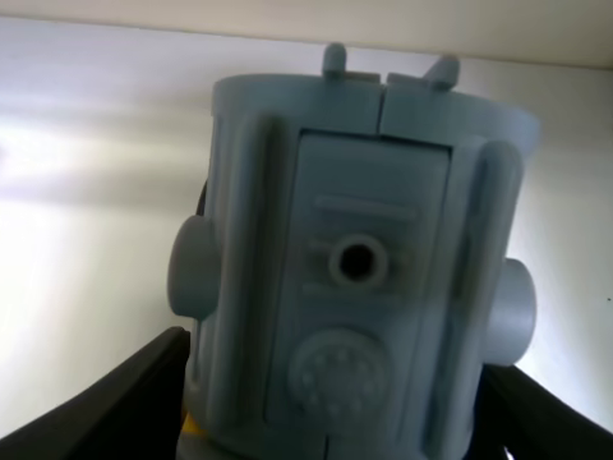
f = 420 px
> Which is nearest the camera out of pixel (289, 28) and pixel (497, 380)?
pixel (497, 380)
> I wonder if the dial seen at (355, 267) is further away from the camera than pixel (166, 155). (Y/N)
N
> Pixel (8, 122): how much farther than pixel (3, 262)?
roughly 2.6 centimetres
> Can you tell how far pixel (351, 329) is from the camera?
roughly 6.1 centimetres
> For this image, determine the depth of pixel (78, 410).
roughly 6.1 centimetres
